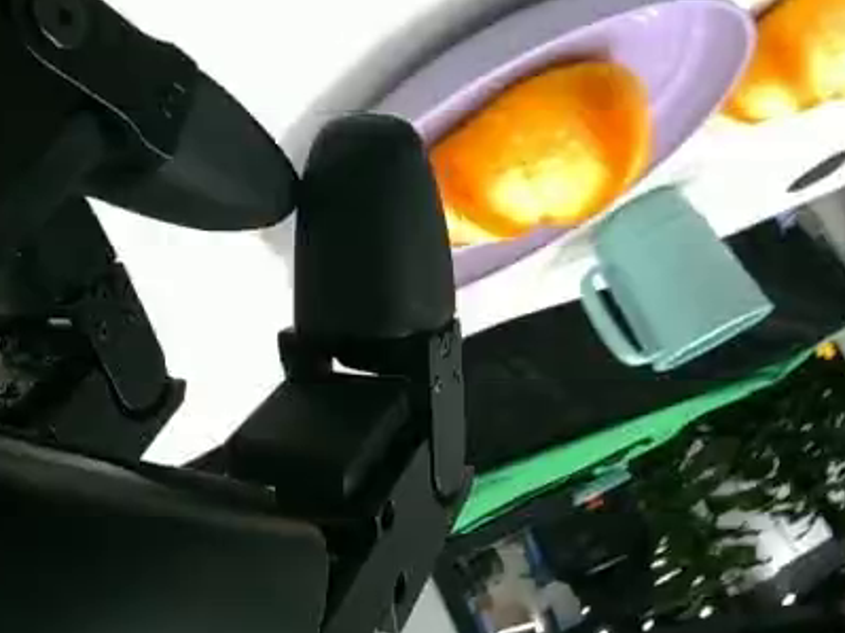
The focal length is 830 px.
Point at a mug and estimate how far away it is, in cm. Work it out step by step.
Pixel: (680, 288)
Edge pixels: (597, 331), (723, 241)
Span in the image = √((723 - 597)² + (331 - 241)²) = 155 px
True span ≈ 9.3 cm
Distance from the camera = focal length · true span / span in the image = 830 · 9.3 / 155 = 49.8 cm
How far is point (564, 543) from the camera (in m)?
3.71
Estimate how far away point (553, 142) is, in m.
0.28
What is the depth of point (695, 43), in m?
0.32
